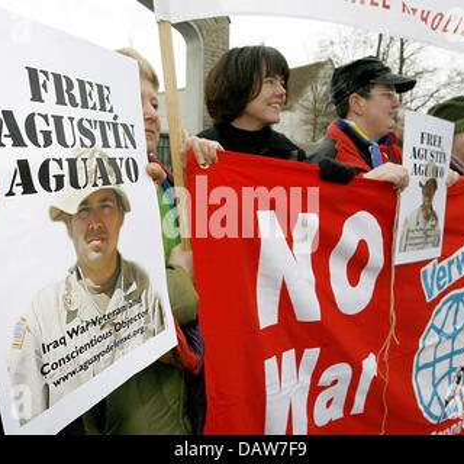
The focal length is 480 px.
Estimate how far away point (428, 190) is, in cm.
153.6
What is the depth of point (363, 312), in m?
1.47
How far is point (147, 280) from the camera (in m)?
0.95
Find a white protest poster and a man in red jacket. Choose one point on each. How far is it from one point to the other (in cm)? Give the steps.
White protest poster: pixel (424, 187), depth: about 151.8 cm
Man in red jacket: pixel (366, 122), depth: about 177.2 cm
Gap across the image: about 28.9 cm
Depth gap = 177.2 - 151.8 = 25.4 cm
Straight-line distance = sqrt(gap across the image^2 + depth gap^2) = sqrt(28.9^2 + 25.4^2) = 38.5 cm
